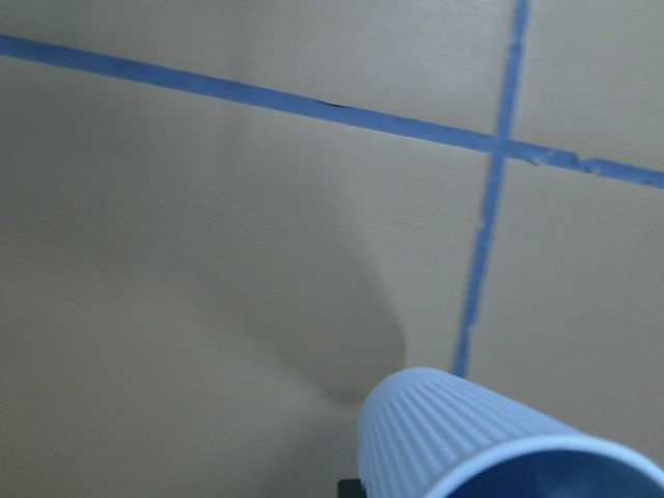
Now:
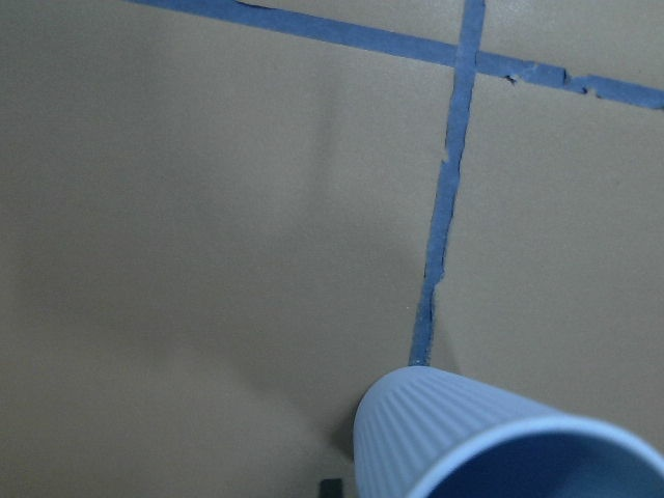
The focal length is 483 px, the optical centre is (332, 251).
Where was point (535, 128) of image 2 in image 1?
[551, 201]
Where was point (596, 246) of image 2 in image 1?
[594, 294]
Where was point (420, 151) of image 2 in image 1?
[461, 221]
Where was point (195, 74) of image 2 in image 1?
[285, 159]
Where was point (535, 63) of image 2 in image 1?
[552, 149]
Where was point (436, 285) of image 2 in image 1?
[469, 327]
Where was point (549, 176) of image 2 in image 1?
[560, 240]
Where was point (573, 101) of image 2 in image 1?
[581, 179]
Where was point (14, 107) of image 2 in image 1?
[139, 187]
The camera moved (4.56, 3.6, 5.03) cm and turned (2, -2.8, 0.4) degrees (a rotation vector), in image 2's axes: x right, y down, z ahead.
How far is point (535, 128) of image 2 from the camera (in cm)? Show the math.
In image 1: (551, 201)
Lens distortion: small
Corrected for the turn = (551, 201) rotated by (-2, 2.8, -0.4) degrees = (579, 215)
Shift in y = 215 − 128 = 87 px
Pixels from centre = 215 − 251 = -36 px
Depth = (focal length × move down − pixels from centre × move ahead) ÷ shift = (483 × 3.6 − (-36) × 5.03) ÷ 87 = (1738.8 − (-181.08)) ÷ 87 = 1919.88 ÷ 87 = 22.1 cm
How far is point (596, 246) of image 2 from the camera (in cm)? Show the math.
In image 1: (594, 294)
Lens distortion: small
Corrected for the turn = (594, 294) rotated by (-2, 2.8, -0.4) degrees = (627, 311)
Shift in y = 311 − 246 = 65 px
Pixels from centre = 311 − 251 = 60 px
Depth = (focal length × move down − pixels from centre × move ahead) ÷ shift = (483 × 3.6 − 60 × 5.03) ÷ 65 = (1738.8 − 301.8) ÷ 65 = 1437 ÷ 65 = 22.1 cm
